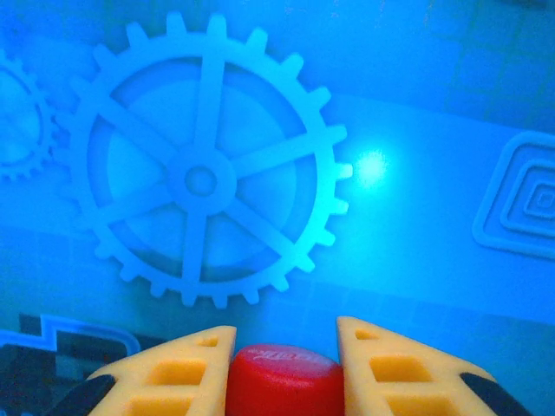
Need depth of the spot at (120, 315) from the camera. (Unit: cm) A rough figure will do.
39 cm.
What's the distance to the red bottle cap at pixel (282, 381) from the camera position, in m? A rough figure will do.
0.08 m.
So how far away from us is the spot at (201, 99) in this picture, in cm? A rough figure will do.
31 cm.
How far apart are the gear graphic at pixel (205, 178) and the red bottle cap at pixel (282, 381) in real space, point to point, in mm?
275 mm.
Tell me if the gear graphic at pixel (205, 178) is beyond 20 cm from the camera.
Yes.
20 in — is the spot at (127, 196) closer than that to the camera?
Yes.
